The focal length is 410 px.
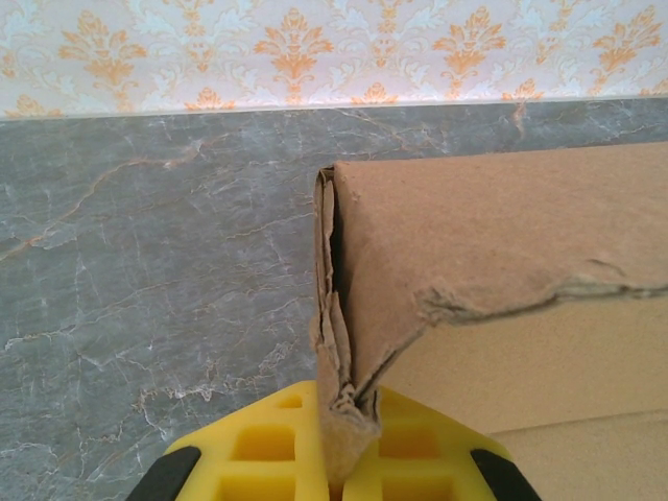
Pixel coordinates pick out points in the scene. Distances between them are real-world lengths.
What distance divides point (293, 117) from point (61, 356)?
0.743 feet

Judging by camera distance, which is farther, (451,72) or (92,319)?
(451,72)

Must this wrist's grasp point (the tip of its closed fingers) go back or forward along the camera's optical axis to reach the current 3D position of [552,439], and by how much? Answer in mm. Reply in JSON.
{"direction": "forward", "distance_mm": 88}

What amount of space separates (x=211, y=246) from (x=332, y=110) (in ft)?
0.511

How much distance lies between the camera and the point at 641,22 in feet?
1.104

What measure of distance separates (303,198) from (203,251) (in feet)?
0.246

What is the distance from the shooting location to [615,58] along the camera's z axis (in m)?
0.361

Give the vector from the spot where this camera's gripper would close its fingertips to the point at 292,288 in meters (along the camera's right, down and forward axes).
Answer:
(-0.023, -0.013, 0.150)

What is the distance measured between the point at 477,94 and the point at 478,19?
0.220 ft

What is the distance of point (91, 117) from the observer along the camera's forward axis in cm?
31.4

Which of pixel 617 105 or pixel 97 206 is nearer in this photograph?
pixel 97 206

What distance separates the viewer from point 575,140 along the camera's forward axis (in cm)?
33.0

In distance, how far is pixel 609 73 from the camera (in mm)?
372

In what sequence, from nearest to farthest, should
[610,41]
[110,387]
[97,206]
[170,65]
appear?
[110,387]
[97,206]
[170,65]
[610,41]

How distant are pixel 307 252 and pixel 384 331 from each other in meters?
0.192

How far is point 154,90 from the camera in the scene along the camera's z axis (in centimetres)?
33.0

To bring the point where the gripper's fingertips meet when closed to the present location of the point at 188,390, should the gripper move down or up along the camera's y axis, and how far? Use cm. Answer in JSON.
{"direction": "down", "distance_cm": 3.6}

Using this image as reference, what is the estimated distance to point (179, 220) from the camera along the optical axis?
26.6 centimetres

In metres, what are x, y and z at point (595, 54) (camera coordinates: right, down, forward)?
(0.233, -0.172, 0.355)

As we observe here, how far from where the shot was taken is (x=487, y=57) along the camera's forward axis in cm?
34.5

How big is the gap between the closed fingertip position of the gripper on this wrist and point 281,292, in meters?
0.151

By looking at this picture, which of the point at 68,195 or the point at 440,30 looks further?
the point at 440,30

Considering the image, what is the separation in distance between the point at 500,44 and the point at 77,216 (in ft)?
1.133

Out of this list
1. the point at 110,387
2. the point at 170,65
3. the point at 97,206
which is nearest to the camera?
the point at 110,387

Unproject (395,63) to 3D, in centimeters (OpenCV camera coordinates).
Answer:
(5.5, -15.6, 33.8)

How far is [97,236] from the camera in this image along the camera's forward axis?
25.6 cm

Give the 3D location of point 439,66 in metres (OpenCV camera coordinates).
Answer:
(0.094, -0.157, 0.345)
